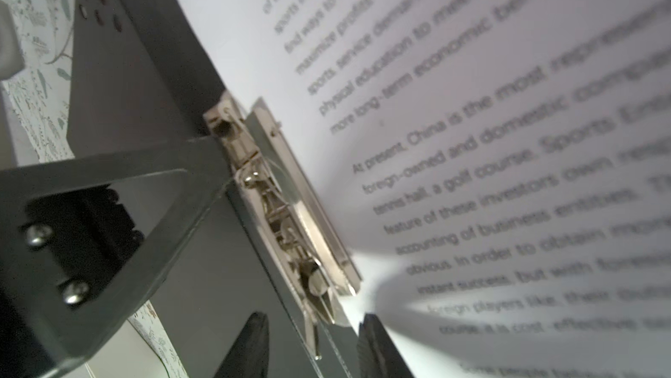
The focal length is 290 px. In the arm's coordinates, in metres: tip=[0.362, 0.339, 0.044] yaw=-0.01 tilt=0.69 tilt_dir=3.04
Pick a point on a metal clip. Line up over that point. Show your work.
Metal clip: pixel (288, 219)
Where the gripper would land: (341, 296)
Gap right in the image ≈ -0.024 m
Gap up in the image ≈ 0.023 m
Image right, in the arm's axes = (cos(yaw), sin(yaw)) = (cos(-0.01), sin(-0.01)) = (1.000, -0.010)
Image up, in the arm's axes = (-sin(yaw), cos(yaw)) = (0.010, 1.000)
Move = gap right × image right + gap up × image up = -0.024 × (1.000, -0.010) + 0.023 × (0.010, 1.000) = (-0.024, 0.023) m
Goal = tip + move = (0.362, 0.339) + (-0.024, 0.023) = (0.338, 0.362) m
Length of the move = √((-0.024)² + 0.023²) = 0.033 m
Lined up before the move (within 0.02 m)? 0.033 ≥ 0.02, so no
